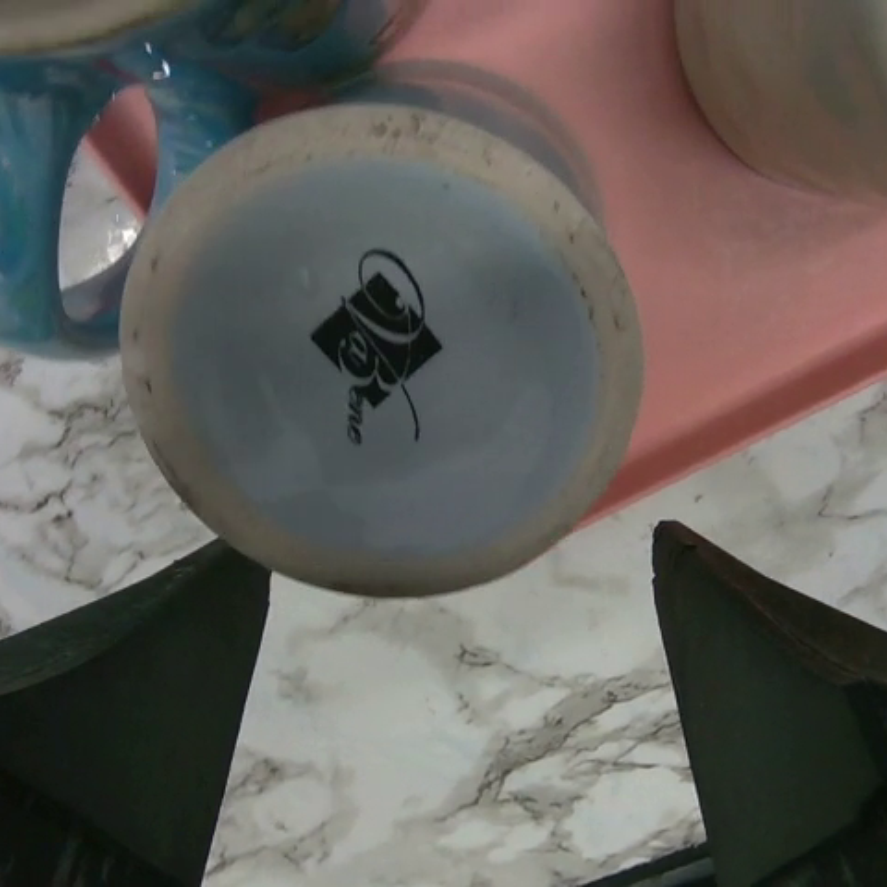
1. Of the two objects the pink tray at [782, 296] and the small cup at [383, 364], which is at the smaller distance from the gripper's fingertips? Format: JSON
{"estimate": "small cup"}
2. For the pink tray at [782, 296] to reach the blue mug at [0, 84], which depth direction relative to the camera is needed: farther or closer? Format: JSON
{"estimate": "closer"}
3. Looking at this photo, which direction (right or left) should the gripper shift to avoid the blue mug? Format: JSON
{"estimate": "right"}
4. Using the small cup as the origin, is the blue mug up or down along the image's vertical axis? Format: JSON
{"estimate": "up"}
